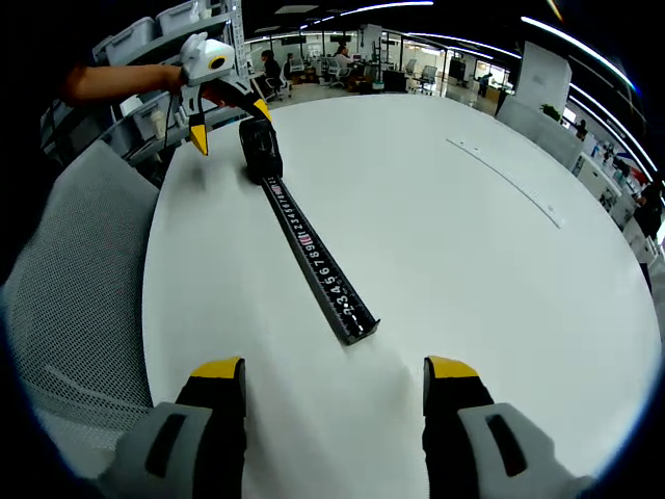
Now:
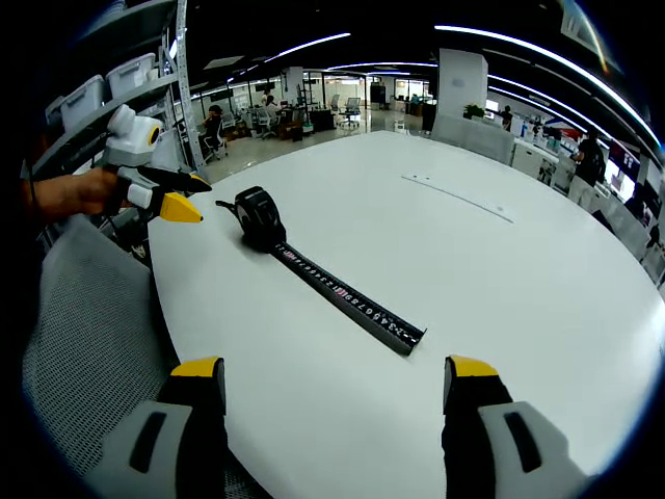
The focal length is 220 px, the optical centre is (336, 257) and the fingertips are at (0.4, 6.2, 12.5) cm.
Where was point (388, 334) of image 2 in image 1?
[331, 309]
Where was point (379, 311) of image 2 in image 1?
[336, 275]
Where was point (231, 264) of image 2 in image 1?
[223, 191]
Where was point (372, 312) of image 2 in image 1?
[327, 273]
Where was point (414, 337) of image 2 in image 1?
[363, 324]
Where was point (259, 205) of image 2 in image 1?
[256, 133]
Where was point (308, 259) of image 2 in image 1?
[291, 197]
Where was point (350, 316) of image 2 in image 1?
[304, 272]
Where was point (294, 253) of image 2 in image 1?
[282, 188]
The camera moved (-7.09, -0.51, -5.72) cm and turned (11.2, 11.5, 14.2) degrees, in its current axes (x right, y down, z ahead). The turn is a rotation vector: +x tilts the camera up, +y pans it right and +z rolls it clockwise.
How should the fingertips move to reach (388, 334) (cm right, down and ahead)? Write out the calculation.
Match in image 1: (331, 309)
Lens distortion: small
Corrected for the turn = (331, 309) rotated by (-11.2, -11.5, -14.2) degrees = (304, 364)
Shift in x = 304 − 388 = -84 px
Pixels from centre = 304 − 336 = -32 px
Depth = (focal length × move right − pixels from centre × move ahead) ÷ shift = (220 × (-7.09) − (-32) × (-5.72)) ÷ (-84) = (-1559.8 − 183.04) ÷ (-84) = -1742.84 ÷ (-84) = 20.7 cm
Right of the camera ≈ 5.2 cm
Down from the camera ≈ 7.7 cm
From the fingertips = (right, down, depth) − fingertips = (5.2, 7.7, 20.7) − (0.4, 6.2, 12.5) = (4.8, 1.5, 8.2) cm
Is that point where the fingertips would close? no
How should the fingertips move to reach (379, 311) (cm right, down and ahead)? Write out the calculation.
Match in image 1: (336, 275)
Lens distortion: small
Corrected for the turn = (336, 275) rotated by (-11.2, -11.5, -14.2) degrees = (301, 325)
Shift in x = 301 − 379 = -78 px
Pixels from centre = 301 − 336 = -35 px
Depth = (focal length × move right − pixels from centre × move ahead) ÷ shift = (220 × (-7.09) − (-35) × (-5.72)) ÷ (-78) = (-1559.8 − 200.2) ÷ (-78) = -1760 ÷ (-78) = 22.6 cm
Right of the camera ≈ 4.6 cm
Down from the camera ≈ 5.8 cm
From the fingertips = (right, down, depth) − fingertips = (4.6, 5.8, 22.6) − (0.4, 6.2, 12.5) = (4.2, -0.4, 10.1) cm
Is that point where the fingertips would close? no
